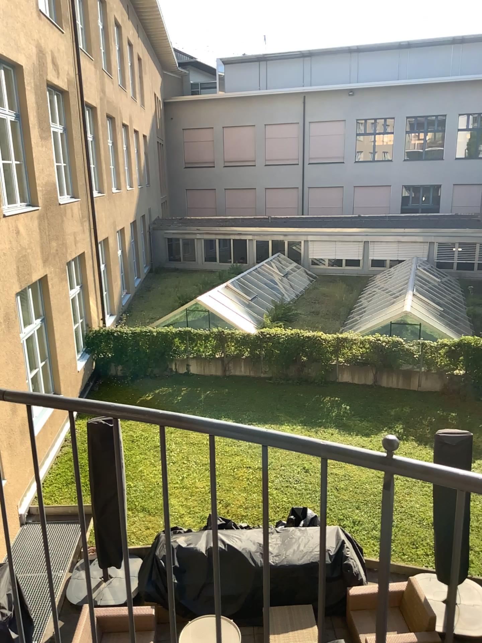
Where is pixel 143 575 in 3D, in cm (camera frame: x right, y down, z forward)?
(-25, 63, 133)

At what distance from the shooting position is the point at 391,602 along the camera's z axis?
3.49 feet

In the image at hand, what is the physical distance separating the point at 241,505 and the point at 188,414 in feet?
0.79

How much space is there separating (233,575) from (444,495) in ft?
1.79

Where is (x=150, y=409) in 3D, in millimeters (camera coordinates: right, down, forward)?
(-219, 215, 1279)

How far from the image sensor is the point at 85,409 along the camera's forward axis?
128cm

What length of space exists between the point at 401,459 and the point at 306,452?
19 centimetres

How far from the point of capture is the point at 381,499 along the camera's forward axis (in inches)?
40.2

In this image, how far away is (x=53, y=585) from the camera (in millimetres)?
1438

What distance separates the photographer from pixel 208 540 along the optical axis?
125 cm

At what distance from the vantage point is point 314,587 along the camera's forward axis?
1139 millimetres

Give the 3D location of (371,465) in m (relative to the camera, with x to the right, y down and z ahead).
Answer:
(0.25, 0.28, 1.02)

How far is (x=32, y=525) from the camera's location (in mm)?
1481

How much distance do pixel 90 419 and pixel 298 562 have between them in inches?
23.0

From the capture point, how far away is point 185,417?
3.86 ft

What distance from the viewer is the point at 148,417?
1.22m
